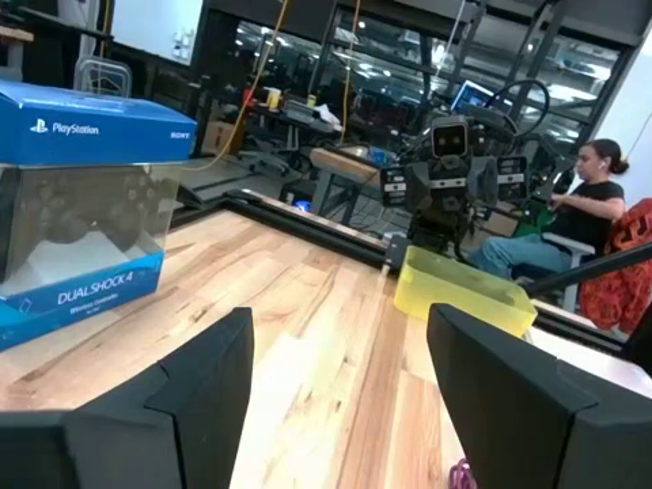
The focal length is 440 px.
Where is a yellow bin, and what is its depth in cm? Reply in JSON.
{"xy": [436, 280], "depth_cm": 59.0}
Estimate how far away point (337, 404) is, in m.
0.38
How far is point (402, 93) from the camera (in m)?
4.22
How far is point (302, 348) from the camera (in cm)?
45.1
